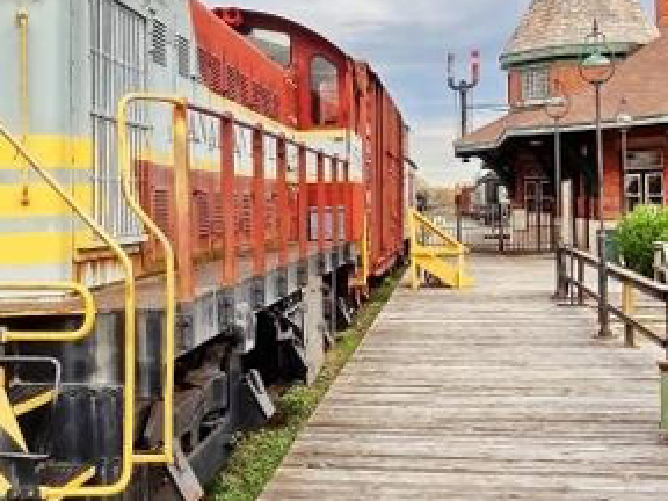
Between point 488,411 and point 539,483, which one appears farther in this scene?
point 488,411

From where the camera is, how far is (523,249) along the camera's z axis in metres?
29.9

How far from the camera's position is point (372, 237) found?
1543 cm

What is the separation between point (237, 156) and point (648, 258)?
41.0 feet

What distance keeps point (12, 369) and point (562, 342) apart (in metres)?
9.00

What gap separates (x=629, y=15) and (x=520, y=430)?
31.5m

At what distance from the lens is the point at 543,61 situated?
3586 centimetres

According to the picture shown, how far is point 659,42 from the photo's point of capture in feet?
93.9

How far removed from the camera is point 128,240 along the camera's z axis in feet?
18.7

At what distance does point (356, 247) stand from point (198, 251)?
6.26 meters

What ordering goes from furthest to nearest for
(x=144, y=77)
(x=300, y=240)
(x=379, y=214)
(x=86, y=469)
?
1. (x=379, y=214)
2. (x=300, y=240)
3. (x=144, y=77)
4. (x=86, y=469)

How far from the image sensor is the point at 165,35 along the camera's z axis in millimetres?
6502

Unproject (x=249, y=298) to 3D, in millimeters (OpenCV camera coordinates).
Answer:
(-459, 257, 5950)

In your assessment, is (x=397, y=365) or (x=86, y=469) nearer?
(x=86, y=469)

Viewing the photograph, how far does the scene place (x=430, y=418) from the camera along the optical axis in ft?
27.5

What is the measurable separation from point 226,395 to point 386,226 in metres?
12.0

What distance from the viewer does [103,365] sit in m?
4.12

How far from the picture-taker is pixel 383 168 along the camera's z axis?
1688cm

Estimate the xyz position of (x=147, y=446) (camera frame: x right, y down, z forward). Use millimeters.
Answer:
(-817, 858, 4779)

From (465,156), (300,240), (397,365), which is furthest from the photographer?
(465,156)

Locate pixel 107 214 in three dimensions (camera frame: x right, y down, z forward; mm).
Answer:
(-1112, -177, 5362)

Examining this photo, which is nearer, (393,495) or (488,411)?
(393,495)

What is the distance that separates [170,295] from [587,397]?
233 inches
